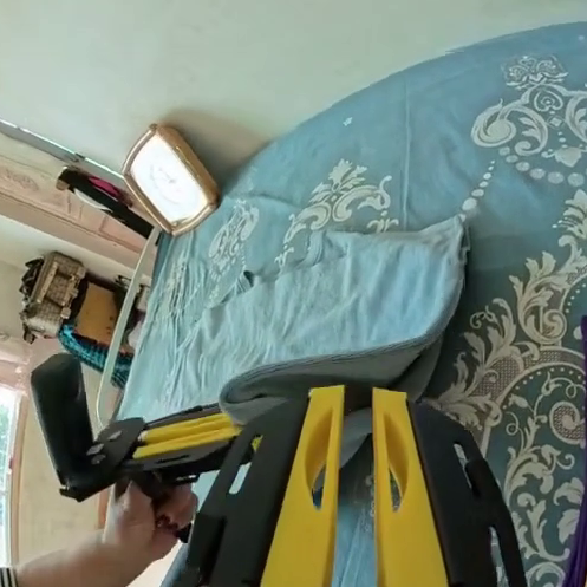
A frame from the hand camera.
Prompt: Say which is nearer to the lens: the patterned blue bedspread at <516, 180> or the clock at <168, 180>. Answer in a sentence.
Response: The patterned blue bedspread is in front.

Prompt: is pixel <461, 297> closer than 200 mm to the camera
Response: No

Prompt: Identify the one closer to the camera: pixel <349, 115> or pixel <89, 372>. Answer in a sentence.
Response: Pixel <349, 115> is the nearer one.

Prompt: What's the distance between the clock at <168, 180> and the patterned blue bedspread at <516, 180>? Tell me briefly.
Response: Close to 1254 mm.

